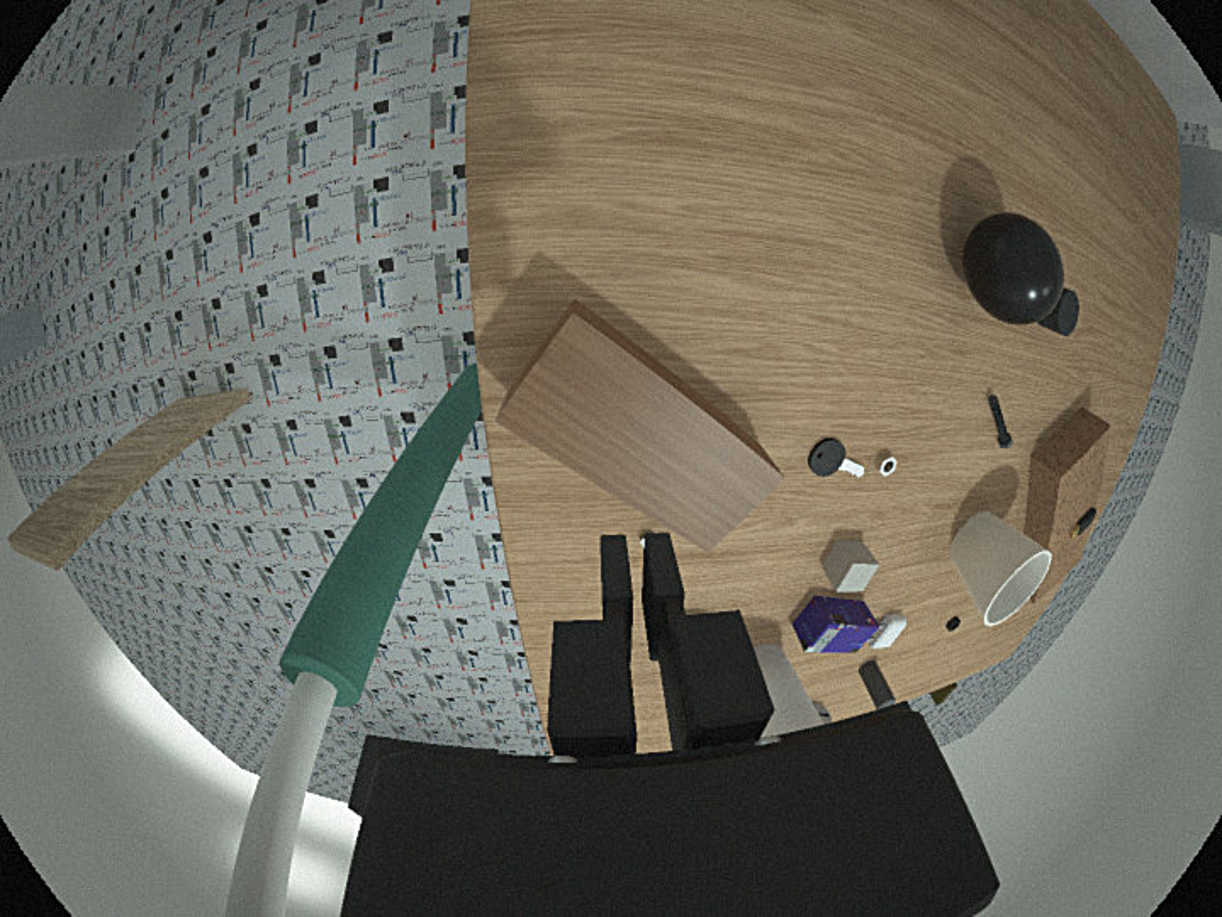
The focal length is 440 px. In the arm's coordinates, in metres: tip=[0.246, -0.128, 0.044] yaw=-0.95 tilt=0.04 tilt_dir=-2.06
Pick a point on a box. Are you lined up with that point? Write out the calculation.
Box: pixel (834, 625)
Spot straight below the gripper: (614, 439)
Gap right in the picture ≈ 0.168 m
Gap up in the picture ≈ -0.166 m
Picture right, in the arm's axes = (cos(yaw), sin(yaw)) = (cos(-0.95), sin(-0.95)) = (0.582, -0.813)
Picture up, in the arm's axes = (-sin(yaw), cos(yaw)) = (0.813, 0.582)
Move = gap right × picture right + gap up × picture up = 0.168 × (0.582, -0.813) + (-0.166) × (0.813, 0.582) = (-0.037, -0.233) m
New position = tip + move = (0.246, -0.128) + (-0.037, -0.233) = (0.209, -0.361) m
Length of the move = √((-0.037)² + (-0.233)²) = 0.236 m
Lined up (within 0.02 m)? 0.236 ≥ 0.02, so no
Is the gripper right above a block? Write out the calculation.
Block: pixel (637, 430)
Spot straight below the gripper: (614, 439)
Gap right in the picture ≈ 0.010 m
Gap up in the picture ≈ 0.004 m
Picture right, in the arm's axes = (cos(yaw), sin(yaw)) = (cos(-0.95), sin(-0.95)) = (0.582, -0.813)
Picture up, in the arm's axes = (-sin(yaw), cos(yaw)) = (0.813, 0.582)
Move = gap right × picture right + gap up × picture up = 0.010 × (0.582, -0.813) + 0.004 × (0.813, 0.582) = (0.009, -0.006) m
New position = tip + move = (0.246, -0.128) + (0.009, -0.006) = (0.255, -0.134) m
Length of the move = √(0.009² + (-0.006)²) = 0.011 m
Lined up (within 0.02 m)? 0.011 < 0.02, so yes
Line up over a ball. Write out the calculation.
Ball: pixel (1014, 269)
Spot straight below the gripper: (614, 439)
Gap right in the picture ≈ 0.205 m
Gap up in the picture ≈ 0.101 m
Picture right, in the arm's axes = (cos(yaw), sin(yaw)) = (cos(-0.95), sin(-0.95)) = (0.582, -0.813)
Picture up, in the arm's axes = (-sin(yaw), cos(yaw)) = (0.813, 0.582)
Move = gap right × picture right + gap up × picture up = 0.205 × (0.582, -0.813) + 0.101 × (0.813, 0.582) = (0.201, -0.108) m
New position = tip + move = (0.246, -0.128) + (0.201, -0.108) = (0.447, -0.236) m
Length of the move = √(0.201² + (-0.108)²) = 0.228 m
Lined up already (within 0.02 m)? 0.228 ≥ 0.02, so no
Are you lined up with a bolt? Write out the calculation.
Bolt: pixel (998, 421)
Spot straight below the gripper: (614, 439)
Gap right in the picture ≈ 0.291 m
Gap up in the picture ≈ -0.008 m (measured parallel to the ground, though from here the point appears above the landing spot)
Picture right, in the arm's axes = (cos(yaw), sin(yaw)) = (cos(-0.95), sin(-0.95)) = (0.582, -0.813)
Picture up, in the arm's axes = (-sin(yaw), cos(yaw)) = (0.813, 0.582)
Move = gap right × picture right + gap up × picture up = 0.291 × (0.582, -0.813) + (-0.008) × (0.813, 0.582) = (0.163, -0.241) m
New position = tip + move = (0.246, -0.128) + (0.163, -0.241) = (0.409, -0.369) m
Length of the move = √(0.163² + (-0.241)²) = 0.291 m
Lined up (within 0.02 m)? 0.291 ≥ 0.02, so no
